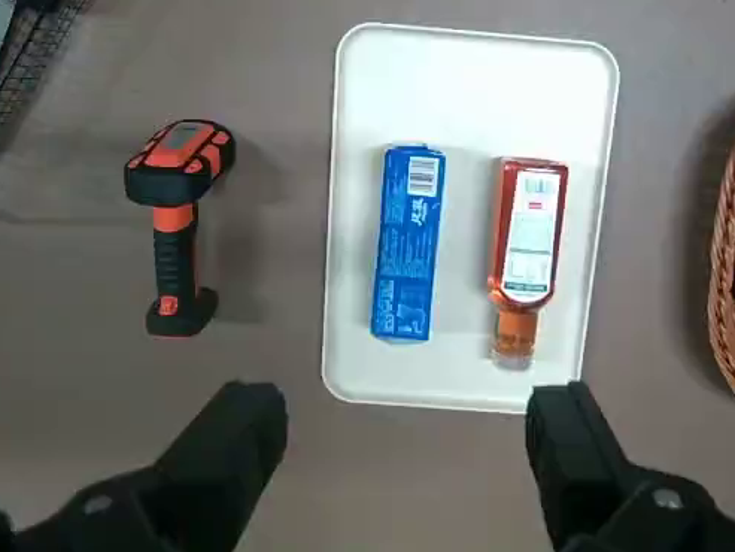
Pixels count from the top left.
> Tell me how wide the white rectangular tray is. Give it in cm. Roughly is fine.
27 cm
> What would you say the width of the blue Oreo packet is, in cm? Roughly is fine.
5 cm
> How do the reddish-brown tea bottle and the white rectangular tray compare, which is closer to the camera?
the reddish-brown tea bottle
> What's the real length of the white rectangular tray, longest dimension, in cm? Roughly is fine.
38 cm
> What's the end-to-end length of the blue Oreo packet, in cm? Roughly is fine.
18 cm
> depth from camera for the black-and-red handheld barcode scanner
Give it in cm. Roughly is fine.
50 cm
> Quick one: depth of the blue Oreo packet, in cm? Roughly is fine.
52 cm
